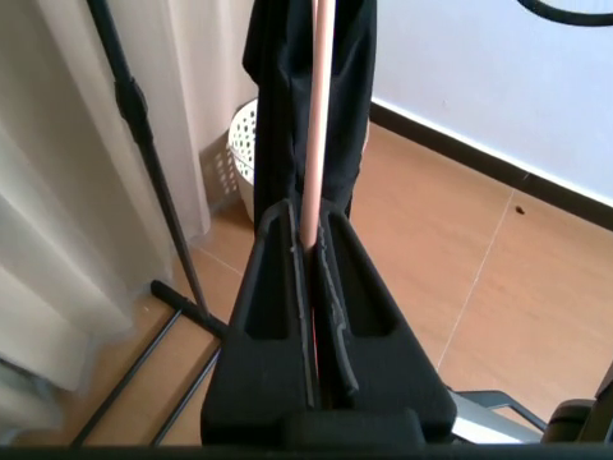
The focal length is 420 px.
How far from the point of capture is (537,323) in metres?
1.284

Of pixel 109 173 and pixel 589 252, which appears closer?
pixel 109 173

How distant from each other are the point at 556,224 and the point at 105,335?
4.856 ft

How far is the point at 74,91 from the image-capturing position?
61.9cm

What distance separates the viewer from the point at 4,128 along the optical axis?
60.2cm

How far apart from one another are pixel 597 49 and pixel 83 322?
1.493 meters

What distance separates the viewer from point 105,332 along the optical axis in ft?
3.594

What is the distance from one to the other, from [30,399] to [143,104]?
0.783 m

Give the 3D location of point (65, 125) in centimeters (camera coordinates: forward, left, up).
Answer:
(66.7, 40.4, 17.5)

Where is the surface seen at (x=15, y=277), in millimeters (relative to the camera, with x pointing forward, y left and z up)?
(756, 560, -93)

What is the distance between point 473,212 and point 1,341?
139.7 cm

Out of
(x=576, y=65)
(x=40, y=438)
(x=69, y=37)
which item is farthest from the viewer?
(x=576, y=65)

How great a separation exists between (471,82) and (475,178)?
357 millimetres

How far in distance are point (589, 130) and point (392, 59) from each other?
2.077 feet

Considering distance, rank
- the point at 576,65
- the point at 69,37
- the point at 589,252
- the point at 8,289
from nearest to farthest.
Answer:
the point at 69,37 < the point at 8,289 < the point at 576,65 < the point at 589,252

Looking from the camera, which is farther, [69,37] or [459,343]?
[459,343]

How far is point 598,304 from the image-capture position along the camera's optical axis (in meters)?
1.331

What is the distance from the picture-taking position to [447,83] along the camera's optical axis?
1.425m

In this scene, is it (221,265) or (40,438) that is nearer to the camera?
(40,438)

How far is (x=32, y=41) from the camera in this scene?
53.9 centimetres

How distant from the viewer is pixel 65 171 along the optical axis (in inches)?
29.30

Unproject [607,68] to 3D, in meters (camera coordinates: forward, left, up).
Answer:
(1.167, -0.788, 0.426)

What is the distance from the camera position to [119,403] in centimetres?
106.6
